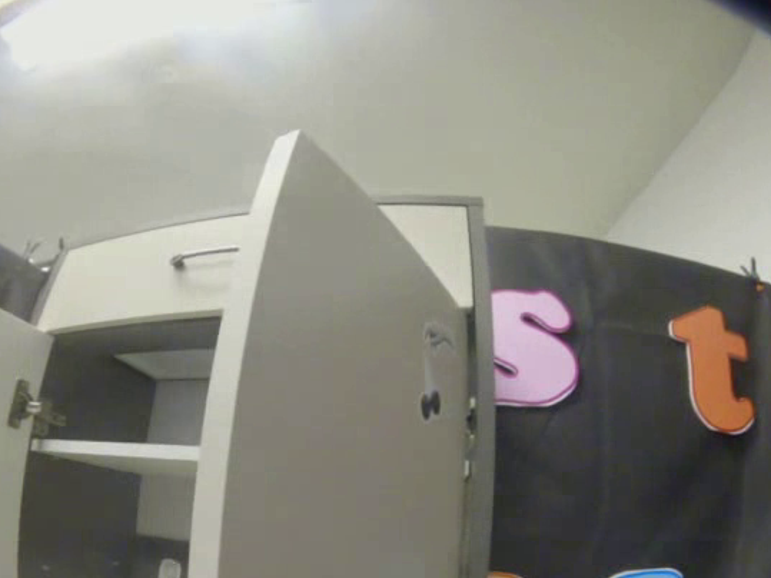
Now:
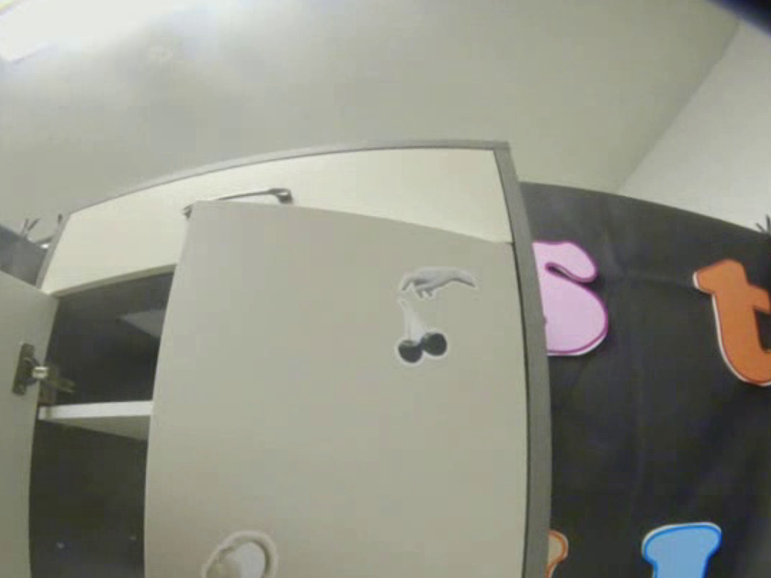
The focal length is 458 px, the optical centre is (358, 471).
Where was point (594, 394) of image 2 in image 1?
[560, 444]
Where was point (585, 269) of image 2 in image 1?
[560, 319]
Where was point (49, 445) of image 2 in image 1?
[40, 476]
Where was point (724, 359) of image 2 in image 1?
[694, 409]
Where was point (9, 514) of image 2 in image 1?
[0, 537]
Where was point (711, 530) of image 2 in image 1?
[673, 575]
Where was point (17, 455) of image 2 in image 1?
[10, 484]
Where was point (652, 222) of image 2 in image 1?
[633, 269]
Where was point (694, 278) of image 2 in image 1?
[670, 327]
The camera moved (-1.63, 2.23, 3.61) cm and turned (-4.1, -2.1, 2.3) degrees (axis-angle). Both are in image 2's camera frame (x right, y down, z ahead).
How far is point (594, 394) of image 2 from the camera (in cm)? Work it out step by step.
Same point in image 1: (560, 444)
Lens distortion: too large to triangulate
Estimated depth ≈ 63.9 cm
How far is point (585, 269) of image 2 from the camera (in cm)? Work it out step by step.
Same point in image 1: (560, 319)
Lens distortion: too large to triangulate
Estimated depth ≈ 64.0 cm
